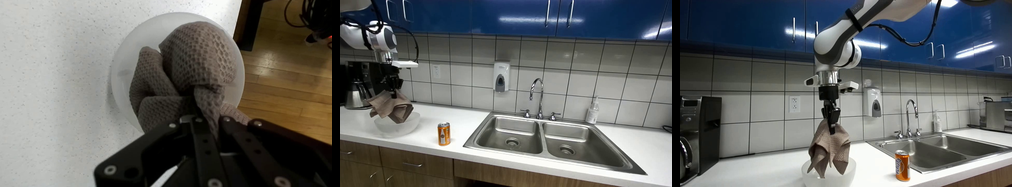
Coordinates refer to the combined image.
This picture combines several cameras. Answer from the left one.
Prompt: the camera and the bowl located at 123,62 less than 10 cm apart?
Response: No.

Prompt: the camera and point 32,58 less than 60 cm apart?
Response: Yes.

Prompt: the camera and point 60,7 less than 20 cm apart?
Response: No.

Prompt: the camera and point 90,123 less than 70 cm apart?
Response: Yes.

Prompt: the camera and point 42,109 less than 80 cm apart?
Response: Yes.

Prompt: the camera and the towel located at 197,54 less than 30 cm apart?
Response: Yes.

